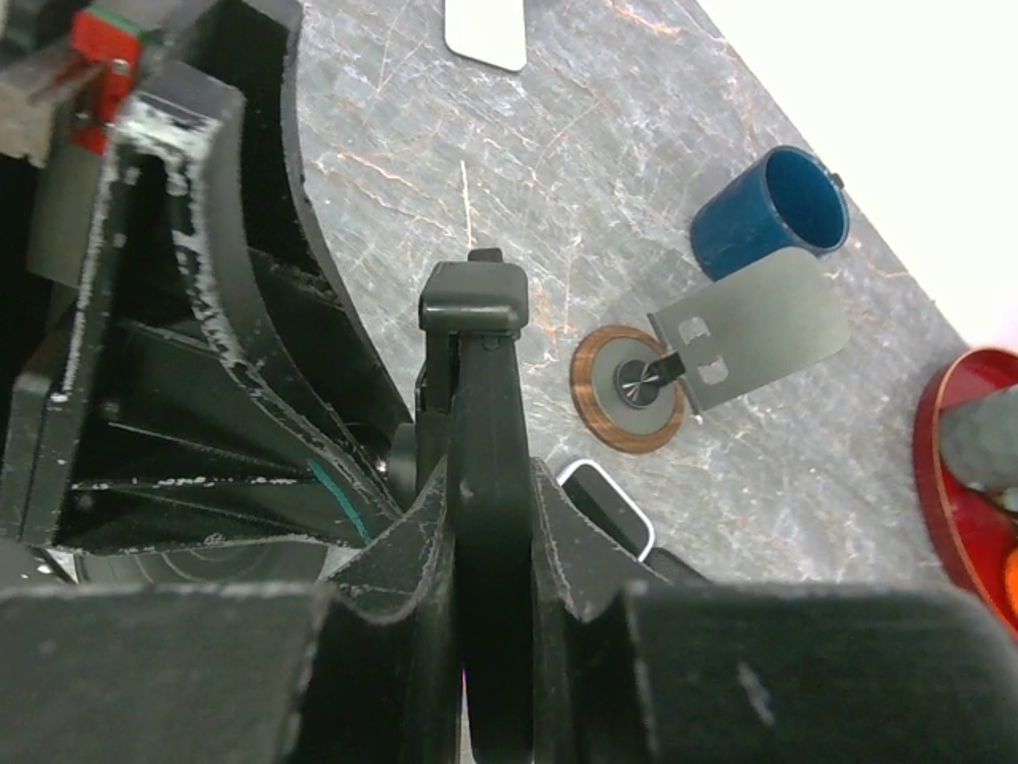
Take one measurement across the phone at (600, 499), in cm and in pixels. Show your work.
Physical size ≈ 7.6 cm
Edge pixels: (567, 466), (649, 548)
Apparent size = √((649 − 567)² + (548 − 466)²) = 116 px
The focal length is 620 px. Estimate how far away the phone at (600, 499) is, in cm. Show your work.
Depth = focal length × physical size / apparent size = 620 × 7.6 / 116 = 40.6 cm
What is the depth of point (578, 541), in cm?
9.2
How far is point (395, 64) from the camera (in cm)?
44.3
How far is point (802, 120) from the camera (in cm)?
63.3
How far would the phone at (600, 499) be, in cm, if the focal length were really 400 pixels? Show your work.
Depth = focal length × physical size / apparent size = 400 × 7.6 / 116 = 26.2 cm
